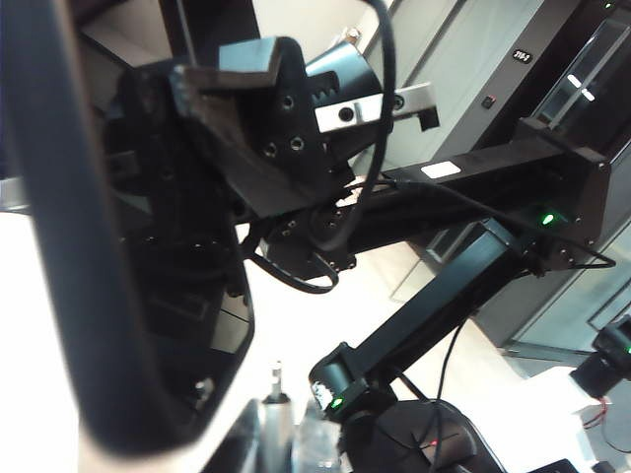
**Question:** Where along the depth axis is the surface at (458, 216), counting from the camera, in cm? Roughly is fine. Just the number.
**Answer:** 34

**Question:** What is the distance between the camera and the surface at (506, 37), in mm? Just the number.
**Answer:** 3349

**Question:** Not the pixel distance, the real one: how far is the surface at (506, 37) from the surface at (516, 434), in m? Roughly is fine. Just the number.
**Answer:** 3.33

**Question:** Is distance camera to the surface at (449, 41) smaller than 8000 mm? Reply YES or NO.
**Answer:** YES

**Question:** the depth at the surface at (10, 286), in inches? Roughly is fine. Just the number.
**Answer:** 20

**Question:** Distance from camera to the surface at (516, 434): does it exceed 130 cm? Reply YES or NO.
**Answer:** NO

